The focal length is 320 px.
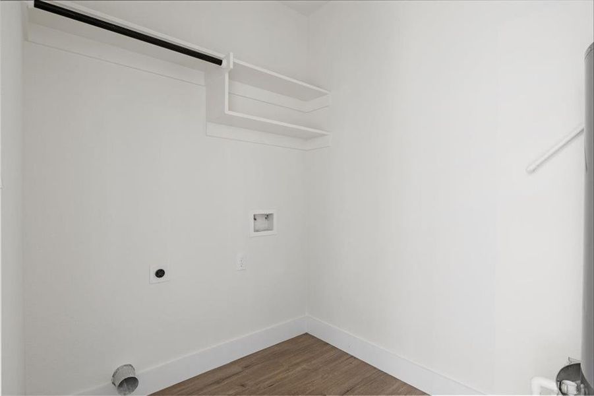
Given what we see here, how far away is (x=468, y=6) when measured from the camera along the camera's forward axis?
60.9 inches

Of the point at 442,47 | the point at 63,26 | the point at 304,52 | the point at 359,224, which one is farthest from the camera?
the point at 304,52

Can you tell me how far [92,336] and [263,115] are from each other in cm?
157

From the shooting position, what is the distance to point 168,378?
5.72 ft

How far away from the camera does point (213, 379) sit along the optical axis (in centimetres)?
181

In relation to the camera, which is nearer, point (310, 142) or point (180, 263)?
point (180, 263)

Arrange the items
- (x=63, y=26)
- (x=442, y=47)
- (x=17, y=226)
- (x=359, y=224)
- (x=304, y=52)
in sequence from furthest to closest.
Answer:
(x=304, y=52)
(x=359, y=224)
(x=442, y=47)
(x=63, y=26)
(x=17, y=226)

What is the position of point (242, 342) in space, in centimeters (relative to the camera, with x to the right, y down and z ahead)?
(-35, 92, 205)

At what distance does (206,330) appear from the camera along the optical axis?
1.91 meters

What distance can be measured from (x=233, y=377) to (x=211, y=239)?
79cm

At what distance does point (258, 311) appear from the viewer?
2158 millimetres

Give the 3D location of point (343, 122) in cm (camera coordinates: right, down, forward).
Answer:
(31, -51, 216)

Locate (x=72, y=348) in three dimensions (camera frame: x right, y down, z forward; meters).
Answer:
(-1.03, 0.69, 1.47)

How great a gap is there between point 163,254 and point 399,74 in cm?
166

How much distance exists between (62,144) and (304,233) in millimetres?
1575

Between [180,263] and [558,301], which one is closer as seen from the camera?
[558,301]

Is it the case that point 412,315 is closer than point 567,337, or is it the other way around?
point 567,337

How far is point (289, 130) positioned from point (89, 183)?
1.17 metres

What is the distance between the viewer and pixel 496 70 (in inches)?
57.0

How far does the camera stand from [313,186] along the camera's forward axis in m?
2.38

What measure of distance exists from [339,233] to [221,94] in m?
1.16

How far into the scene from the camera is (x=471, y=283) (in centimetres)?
153

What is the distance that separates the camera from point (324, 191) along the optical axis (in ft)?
7.56
